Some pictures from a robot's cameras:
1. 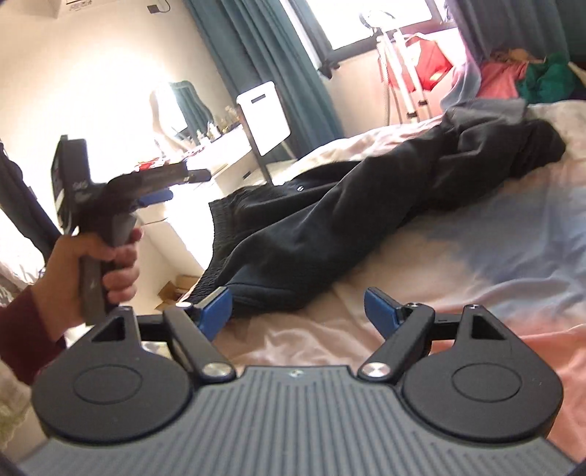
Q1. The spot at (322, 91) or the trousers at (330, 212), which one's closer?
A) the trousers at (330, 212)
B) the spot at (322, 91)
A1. A

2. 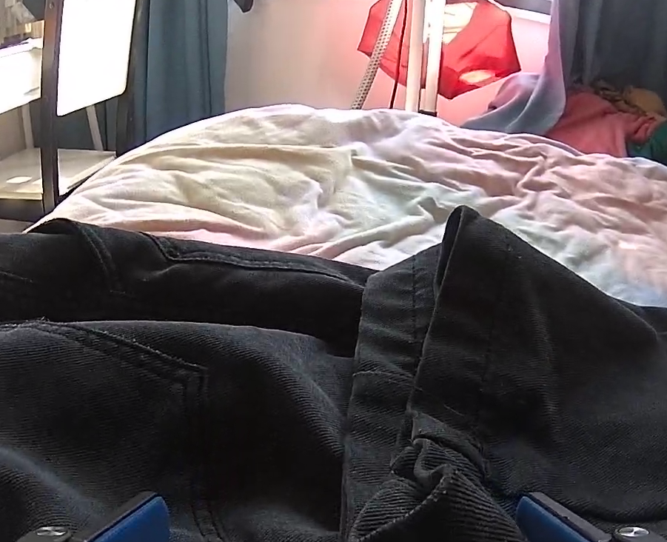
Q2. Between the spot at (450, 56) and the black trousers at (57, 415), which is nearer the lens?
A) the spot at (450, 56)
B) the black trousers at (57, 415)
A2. B

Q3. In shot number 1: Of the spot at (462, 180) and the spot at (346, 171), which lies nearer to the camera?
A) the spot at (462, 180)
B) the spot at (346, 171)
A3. A

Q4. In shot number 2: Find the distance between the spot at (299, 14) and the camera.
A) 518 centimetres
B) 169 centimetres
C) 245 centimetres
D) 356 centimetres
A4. B

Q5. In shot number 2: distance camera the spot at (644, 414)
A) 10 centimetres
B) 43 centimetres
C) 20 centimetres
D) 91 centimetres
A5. C

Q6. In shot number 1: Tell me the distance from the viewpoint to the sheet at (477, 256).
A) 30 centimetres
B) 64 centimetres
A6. A

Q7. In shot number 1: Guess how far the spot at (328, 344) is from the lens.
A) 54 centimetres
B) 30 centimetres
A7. B

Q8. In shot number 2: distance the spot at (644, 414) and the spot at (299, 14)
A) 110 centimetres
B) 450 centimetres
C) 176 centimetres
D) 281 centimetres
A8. C

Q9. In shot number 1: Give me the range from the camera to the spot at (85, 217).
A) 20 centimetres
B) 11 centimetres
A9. A

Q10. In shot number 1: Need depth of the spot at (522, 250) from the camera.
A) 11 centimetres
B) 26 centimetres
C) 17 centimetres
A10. B

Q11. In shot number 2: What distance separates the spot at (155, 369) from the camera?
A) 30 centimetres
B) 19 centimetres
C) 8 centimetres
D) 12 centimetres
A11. B

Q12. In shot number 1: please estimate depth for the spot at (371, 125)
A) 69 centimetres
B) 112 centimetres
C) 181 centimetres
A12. C

